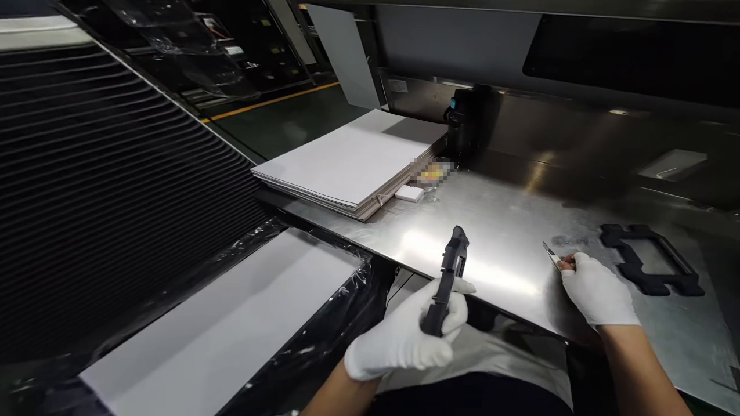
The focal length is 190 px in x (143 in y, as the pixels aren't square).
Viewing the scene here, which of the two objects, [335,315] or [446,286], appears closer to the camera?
[446,286]

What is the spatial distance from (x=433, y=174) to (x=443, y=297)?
0.468m

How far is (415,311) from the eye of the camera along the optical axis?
0.688 ft

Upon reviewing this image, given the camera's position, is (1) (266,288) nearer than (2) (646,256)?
No

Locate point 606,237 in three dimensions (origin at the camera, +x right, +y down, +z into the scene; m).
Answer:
(0.504, 0.092, 0.263)

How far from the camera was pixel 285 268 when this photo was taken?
0.620 m

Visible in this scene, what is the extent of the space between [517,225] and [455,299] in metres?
0.290

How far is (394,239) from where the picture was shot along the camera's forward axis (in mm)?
438

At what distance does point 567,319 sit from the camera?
22.5cm

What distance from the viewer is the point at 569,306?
232mm

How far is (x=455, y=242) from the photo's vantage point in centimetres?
22.4

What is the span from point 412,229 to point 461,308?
251mm

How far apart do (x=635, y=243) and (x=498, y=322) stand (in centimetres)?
41.7

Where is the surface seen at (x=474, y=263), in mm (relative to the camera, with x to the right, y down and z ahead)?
(202, 152, 339)

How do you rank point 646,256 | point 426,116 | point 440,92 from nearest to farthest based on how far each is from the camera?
1. point 646,256
2. point 440,92
3. point 426,116

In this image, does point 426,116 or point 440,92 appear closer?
point 440,92

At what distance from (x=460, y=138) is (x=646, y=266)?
1.990 feet

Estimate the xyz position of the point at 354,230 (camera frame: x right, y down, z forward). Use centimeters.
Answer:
(-3.1, 7.0, 48.5)

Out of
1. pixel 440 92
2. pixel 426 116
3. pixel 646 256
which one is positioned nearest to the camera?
pixel 646 256

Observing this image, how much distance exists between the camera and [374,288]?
19.80 inches

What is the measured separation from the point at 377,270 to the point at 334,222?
0.192m

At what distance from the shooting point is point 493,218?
0.385 m

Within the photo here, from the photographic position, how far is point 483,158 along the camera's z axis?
1.871ft
